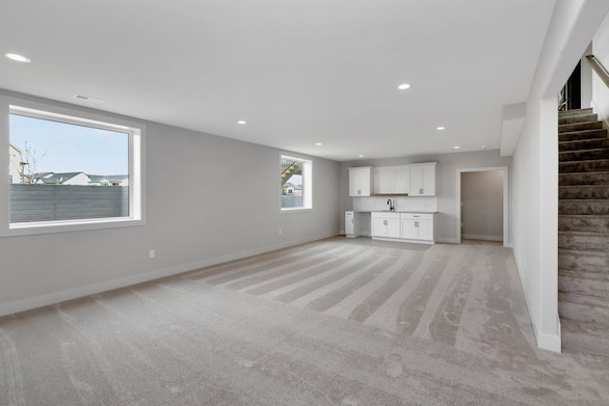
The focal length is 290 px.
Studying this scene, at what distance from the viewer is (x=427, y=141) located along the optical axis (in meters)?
5.93

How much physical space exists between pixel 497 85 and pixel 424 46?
4.37 feet

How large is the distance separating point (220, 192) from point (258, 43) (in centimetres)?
359

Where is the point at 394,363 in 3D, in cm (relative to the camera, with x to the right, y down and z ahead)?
(67, 119, 213)

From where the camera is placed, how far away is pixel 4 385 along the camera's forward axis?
1937 mm

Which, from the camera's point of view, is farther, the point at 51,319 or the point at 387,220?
the point at 387,220

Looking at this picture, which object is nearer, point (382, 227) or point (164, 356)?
point (164, 356)

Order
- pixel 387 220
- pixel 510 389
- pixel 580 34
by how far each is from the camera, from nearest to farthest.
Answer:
pixel 580 34 < pixel 510 389 < pixel 387 220

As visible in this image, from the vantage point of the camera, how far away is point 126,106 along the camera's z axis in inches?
145

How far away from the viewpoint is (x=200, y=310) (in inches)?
124

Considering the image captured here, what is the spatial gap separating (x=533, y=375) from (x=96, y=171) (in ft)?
16.8

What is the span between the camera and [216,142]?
5348mm

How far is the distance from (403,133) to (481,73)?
8.24 feet

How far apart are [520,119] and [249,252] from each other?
16.4 feet

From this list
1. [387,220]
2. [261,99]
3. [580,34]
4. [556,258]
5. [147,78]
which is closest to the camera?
[580,34]

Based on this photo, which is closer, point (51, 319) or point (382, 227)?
point (51, 319)

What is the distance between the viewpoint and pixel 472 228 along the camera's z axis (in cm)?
813

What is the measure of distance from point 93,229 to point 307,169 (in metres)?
5.24

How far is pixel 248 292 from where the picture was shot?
3.75 m

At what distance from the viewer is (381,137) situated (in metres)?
5.56

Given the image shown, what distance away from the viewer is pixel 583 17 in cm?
123

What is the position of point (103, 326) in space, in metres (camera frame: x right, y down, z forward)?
(-1.93, 1.19, 2.80)

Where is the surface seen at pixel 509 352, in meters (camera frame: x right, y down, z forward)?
(1.62, 1.18, 2.26)
